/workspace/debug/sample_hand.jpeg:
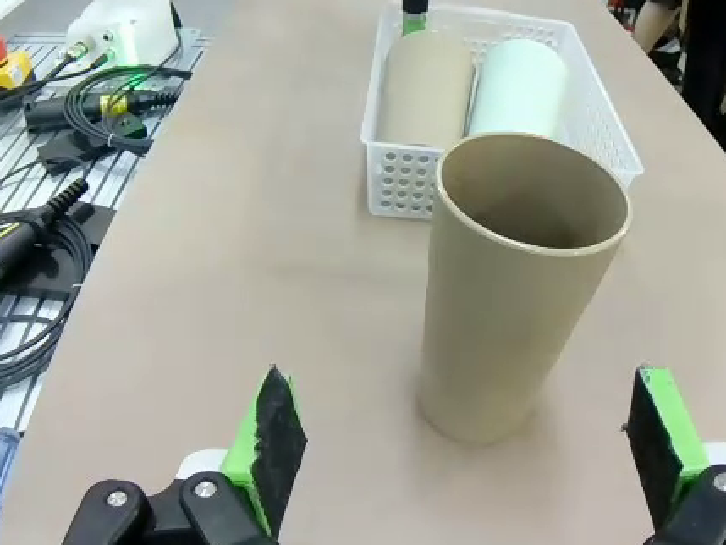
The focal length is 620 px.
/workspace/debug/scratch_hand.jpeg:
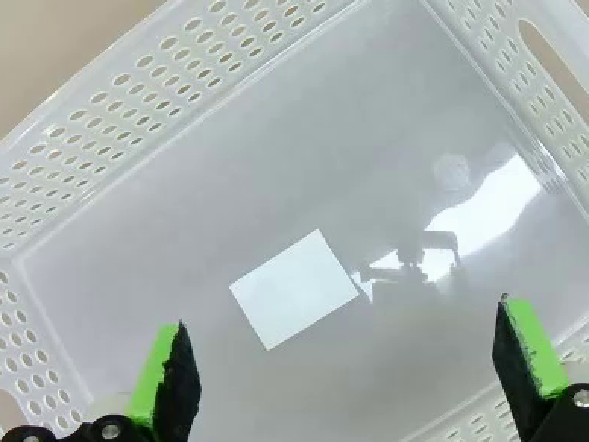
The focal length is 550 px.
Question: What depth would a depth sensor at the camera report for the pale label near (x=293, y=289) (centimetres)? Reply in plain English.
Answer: Around 24.1 cm.

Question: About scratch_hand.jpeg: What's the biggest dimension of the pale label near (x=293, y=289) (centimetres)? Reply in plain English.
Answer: Around 5.0 cm long.

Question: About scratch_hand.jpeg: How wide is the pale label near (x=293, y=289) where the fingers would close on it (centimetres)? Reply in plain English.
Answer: Probably around 3.5 cm.

